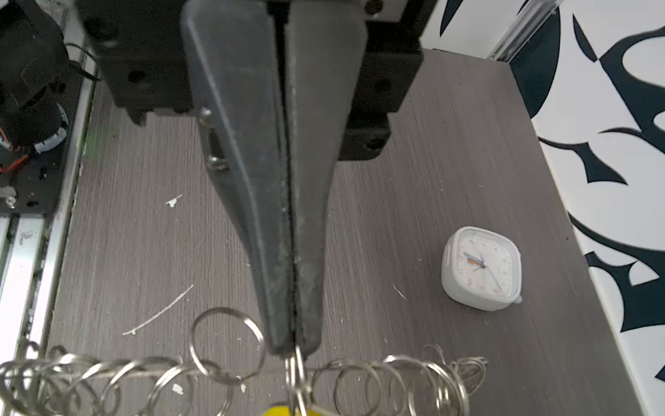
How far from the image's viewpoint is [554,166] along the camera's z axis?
2.315ft

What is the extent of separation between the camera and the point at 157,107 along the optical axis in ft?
0.450

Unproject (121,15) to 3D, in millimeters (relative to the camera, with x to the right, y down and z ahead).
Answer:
(-54, -46, 95)

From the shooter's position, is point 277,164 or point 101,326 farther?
point 101,326

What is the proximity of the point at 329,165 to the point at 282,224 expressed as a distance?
0.73 inches

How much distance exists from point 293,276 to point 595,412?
1.889 ft

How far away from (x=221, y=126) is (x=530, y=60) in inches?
33.11

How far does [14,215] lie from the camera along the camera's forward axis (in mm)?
370

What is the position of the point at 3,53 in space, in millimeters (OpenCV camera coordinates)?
(-275, -121, 307)

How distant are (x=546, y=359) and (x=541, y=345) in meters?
0.017

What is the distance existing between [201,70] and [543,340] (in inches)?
22.06

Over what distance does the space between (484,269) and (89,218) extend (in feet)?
1.537

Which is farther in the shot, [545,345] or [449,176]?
[449,176]

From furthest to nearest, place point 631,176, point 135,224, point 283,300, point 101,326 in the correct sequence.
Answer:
point 631,176 → point 135,224 → point 101,326 → point 283,300

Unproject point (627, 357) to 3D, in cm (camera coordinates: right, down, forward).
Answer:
(43.6, 20.8, 56.5)

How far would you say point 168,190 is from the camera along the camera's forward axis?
43.8 cm

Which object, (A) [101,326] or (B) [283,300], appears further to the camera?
(A) [101,326]

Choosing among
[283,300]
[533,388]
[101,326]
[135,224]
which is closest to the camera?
[283,300]

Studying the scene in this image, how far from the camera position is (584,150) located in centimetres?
65.9

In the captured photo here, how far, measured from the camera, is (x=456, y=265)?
0.478 metres

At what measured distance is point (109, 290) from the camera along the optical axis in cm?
37.0

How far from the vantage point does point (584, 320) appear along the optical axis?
0.549 m

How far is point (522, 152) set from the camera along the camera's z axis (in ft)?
2.219
